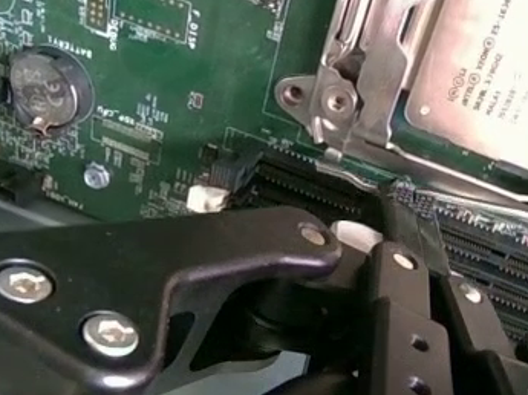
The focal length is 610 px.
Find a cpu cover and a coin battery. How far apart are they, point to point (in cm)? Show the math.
Cpu cover: at (377, 35), depth: about 13.6 cm
Coin battery: at (40, 91), depth: about 16.4 cm
Difference across the image: about 9.1 cm
Depth difference = 16.4 - 13.6 = 2.8 cm
Straight-line distance = sqrt(difference across the image^2 + depth difference^2) = sqrt(9.1^2 + 2.8^2) = 9.5 cm
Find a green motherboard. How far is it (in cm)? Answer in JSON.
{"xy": [156, 28], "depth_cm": 15.4}
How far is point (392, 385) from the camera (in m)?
0.083
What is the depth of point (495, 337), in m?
0.117
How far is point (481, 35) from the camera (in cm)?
13.0
